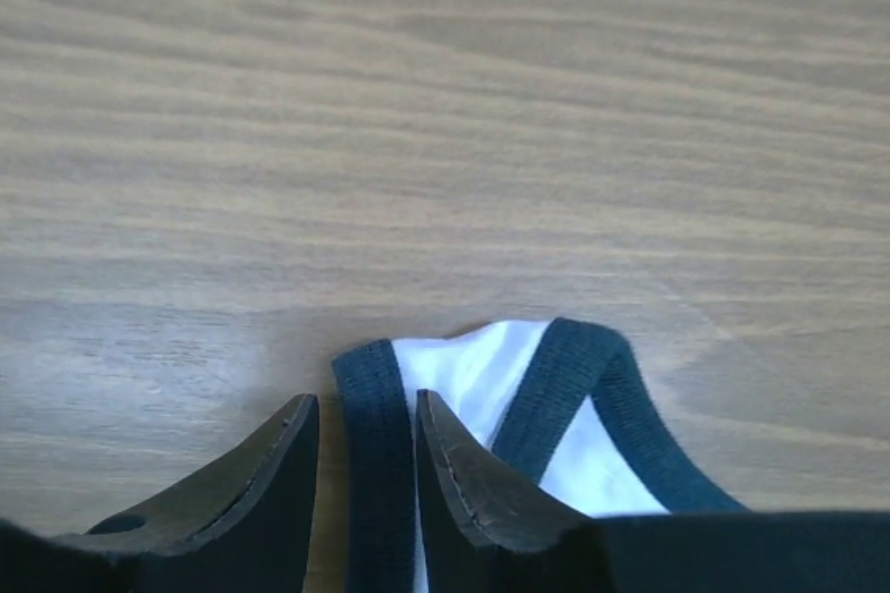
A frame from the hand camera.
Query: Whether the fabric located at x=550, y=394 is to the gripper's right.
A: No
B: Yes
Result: B
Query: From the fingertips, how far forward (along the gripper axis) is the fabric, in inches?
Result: 0.4 inches
